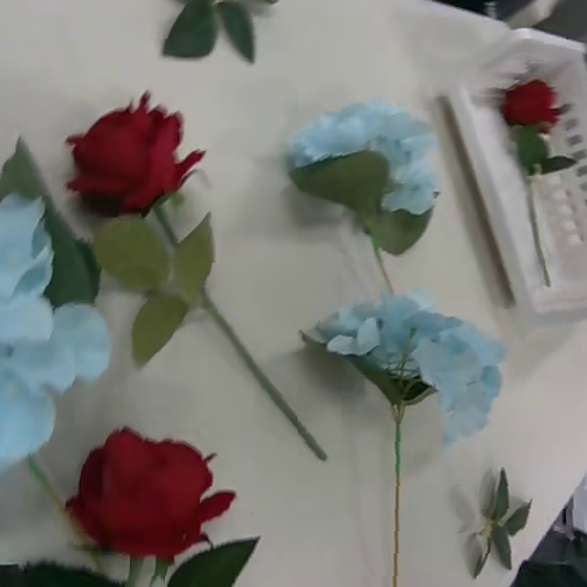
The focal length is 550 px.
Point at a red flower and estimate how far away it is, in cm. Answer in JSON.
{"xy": [129, 492], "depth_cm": 29.1}
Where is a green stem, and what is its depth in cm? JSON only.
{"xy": [206, 302], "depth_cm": 41.4}
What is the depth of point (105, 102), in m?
0.394
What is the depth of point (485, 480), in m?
0.619
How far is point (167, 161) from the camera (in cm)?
34.8
